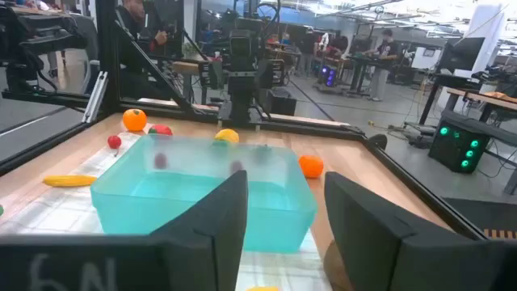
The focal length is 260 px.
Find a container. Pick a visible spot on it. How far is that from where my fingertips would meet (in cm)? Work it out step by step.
Where the fingertips would meet: pixel (282, 188), depth ≈ 10.9 cm
Container: pixel (149, 187), depth ≈ 40.8 cm
Ahead = object depth − fingertip depth = 40.8 − 10.9 = 29.9 cm
Right of the fingertips ≈ -17.9 cm
Down from the fingertips ≈ 4.9 cm
Straight-line distance = √(ahead² + right² + down²) = √(29.9² + (-17.9)² + 4.9²) = 35.2 cm
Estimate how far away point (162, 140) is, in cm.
44.2
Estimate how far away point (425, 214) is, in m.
0.450
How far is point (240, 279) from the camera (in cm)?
27.4
